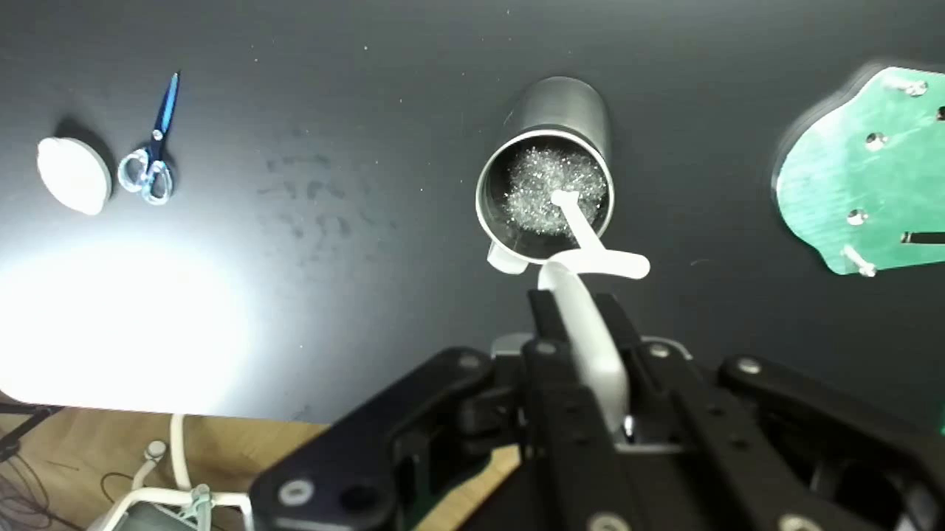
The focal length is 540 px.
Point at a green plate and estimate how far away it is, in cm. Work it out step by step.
Location: (861, 172)
Endpoints: (859, 74), (859, 272)
Size in pixels = 272 − 74 = 198 px
Actual size ≈ 18.3 cm
Distance = focal length × actual size ÷ size in pixels = 540 × 18.3 ÷ 198 = 49.9 cm
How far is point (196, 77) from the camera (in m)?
0.58
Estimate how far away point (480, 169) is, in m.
0.57
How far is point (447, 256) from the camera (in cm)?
62.0
